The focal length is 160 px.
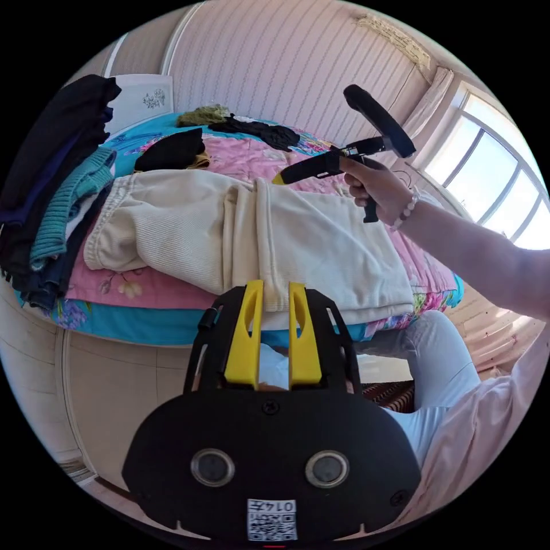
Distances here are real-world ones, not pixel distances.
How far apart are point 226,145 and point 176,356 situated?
102.4cm

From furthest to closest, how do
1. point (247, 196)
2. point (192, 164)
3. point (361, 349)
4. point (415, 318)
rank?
point (361, 349) > point (415, 318) > point (192, 164) > point (247, 196)

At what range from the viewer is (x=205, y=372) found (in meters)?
0.06

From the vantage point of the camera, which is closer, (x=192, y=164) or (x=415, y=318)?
(x=192, y=164)

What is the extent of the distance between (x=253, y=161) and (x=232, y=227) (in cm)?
46.8

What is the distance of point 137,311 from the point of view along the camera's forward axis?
21.8 cm

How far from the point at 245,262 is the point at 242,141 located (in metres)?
0.80

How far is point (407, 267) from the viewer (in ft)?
1.57

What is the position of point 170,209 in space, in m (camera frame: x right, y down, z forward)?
(-0.167, -0.113, 0.206)

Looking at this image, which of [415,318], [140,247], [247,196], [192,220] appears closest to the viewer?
[140,247]

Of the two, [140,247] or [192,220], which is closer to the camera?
[140,247]

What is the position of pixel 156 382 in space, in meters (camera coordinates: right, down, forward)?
(-0.601, 0.503, 0.572)

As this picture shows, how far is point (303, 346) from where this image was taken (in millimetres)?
74

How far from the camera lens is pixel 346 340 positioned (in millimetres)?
76

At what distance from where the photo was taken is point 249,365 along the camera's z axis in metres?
0.07

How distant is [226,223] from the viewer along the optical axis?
0.809 feet

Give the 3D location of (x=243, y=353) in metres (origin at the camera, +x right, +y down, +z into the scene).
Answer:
(-0.016, 0.033, 0.070)

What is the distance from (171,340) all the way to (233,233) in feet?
0.75

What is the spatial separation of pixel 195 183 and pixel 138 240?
16.2cm

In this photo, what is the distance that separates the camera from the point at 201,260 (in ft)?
0.70

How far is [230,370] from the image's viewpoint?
0.06 meters

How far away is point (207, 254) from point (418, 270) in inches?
29.06

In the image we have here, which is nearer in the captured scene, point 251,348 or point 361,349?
point 251,348
